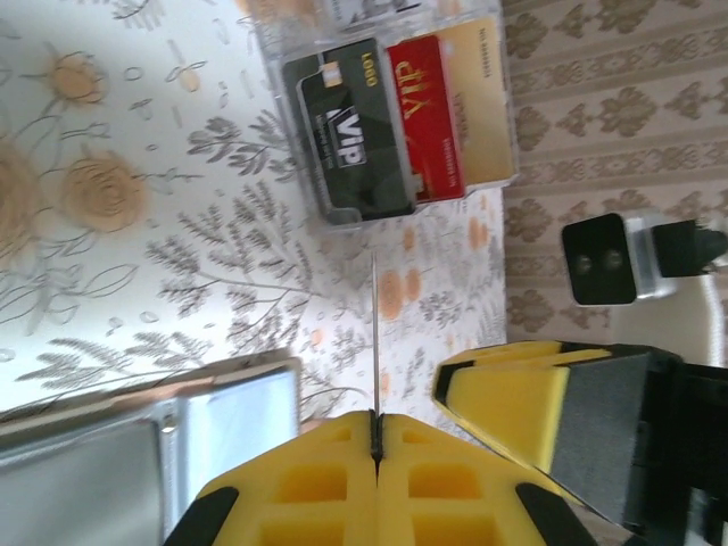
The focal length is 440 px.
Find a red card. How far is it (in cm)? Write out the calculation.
Pixel: (425, 110)
Endpoints: (413, 40), (441, 199)
Size in pixels = sqrt((441 - 413)**2 + (199 - 40)**2) = 161 px
Physical size ~ 8.7 cm
Depth = focal length * physical size / size in pixels = 440 * 8.7 / 161 = 23.8 cm
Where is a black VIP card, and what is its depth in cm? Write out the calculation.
Pixel: (334, 88)
Endpoints: (327, 51), (365, 219)
Size in pixels = sqrt((365 - 327)**2 + (219 - 51)**2) = 172 px
Physical size ~ 8.9 cm
Depth = focal length * physical size / size in pixels = 440 * 8.9 / 172 = 22.8 cm
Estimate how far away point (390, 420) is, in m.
0.085
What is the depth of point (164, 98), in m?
0.179
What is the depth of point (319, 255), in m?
0.267
